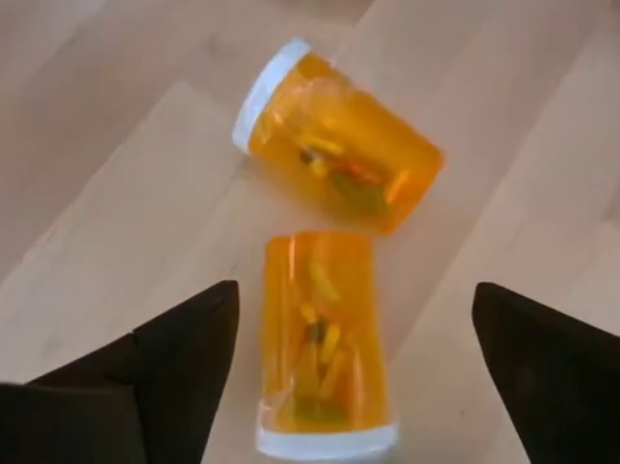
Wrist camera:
1. For the log: distance between the white cap at (294, 50) and the orange bottle at (337, 147)? (in inches) Digits only.
1.4
2. Measured side to side, is the orange bottle at (337, 147) larger than 7 in?
No.
3. How far from the camera would you say the white cap at (294, 50) is? (in inches) Digits only.
5.7
